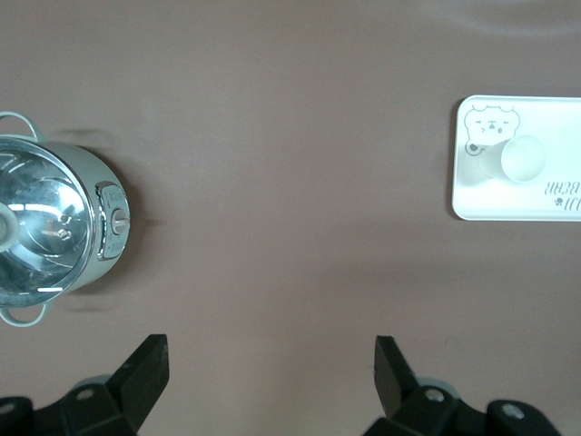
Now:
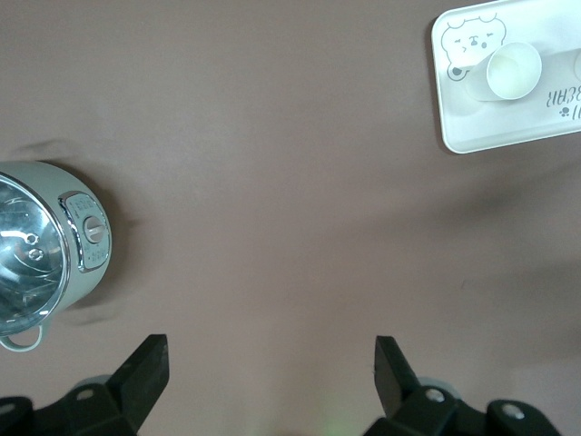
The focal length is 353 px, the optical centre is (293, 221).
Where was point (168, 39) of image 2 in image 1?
[226, 64]
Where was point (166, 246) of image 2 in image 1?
[178, 251]
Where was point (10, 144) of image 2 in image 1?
[53, 126]
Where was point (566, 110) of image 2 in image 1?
[560, 200]
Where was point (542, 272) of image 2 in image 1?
[520, 341]
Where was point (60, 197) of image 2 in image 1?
[97, 185]
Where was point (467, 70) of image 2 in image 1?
[482, 148]
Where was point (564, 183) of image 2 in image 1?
[550, 263]
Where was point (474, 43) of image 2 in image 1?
[492, 126]
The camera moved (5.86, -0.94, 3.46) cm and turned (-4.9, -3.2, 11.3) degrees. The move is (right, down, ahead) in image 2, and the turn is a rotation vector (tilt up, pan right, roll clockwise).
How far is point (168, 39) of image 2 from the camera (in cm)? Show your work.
Same point in image 1: (226, 64)
Lens distortion: small
With the camera's turn undone = (226, 64) rotated by (4.9, 3.2, -11.3) degrees = (211, 44)
Shift in x = 211 − 168 = 43 px
Pixels from centre = 211 − 293 = -82 px
Depth = (focal length × move right − pixels from centre × move ahead) / shift = (353 × 5.86 − (-82) × 3.46) / 43 = (2068.58 − (-283.72)) / 43 = 2352.3 / 43 = 54.7 cm
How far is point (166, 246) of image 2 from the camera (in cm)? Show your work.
Same point in image 1: (178, 251)
Lens distortion: small
With the camera's turn undone = (178, 251) rotated by (4.9, 3.2, -11.3) degrees = (205, 240)
Shift in x = 205 − 166 = 39 px
Pixels from centre = 205 − 293 = -88 px
Depth = (focal length × move right − pixels from centre × move ahead) / shift = (353 × 5.86 − (-88) × 3.46) / 39 = (2068.58 − (-304.48)) / 39 = 2373.06 / 39 = 60.8 cm
